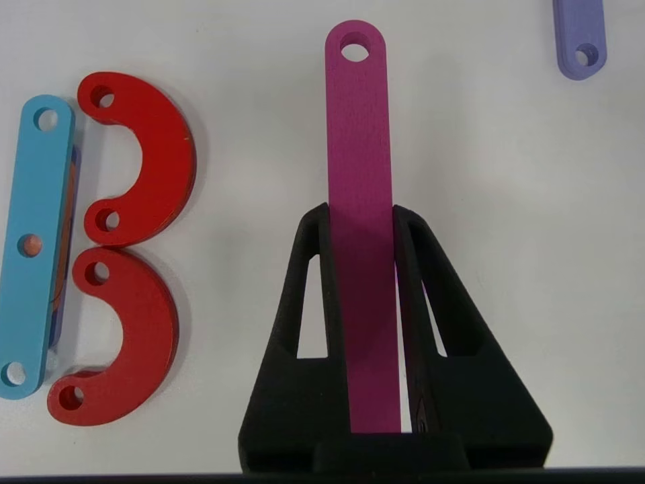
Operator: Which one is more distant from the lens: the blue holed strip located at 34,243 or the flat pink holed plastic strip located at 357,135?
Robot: the blue holed strip
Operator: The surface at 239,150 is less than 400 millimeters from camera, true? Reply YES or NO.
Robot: YES
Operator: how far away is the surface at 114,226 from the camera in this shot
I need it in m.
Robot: around 0.183 meters
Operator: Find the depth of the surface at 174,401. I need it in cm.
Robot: around 18.0 centimeters
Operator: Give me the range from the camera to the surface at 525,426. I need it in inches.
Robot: around 2.6 inches
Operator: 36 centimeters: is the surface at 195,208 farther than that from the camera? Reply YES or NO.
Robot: NO
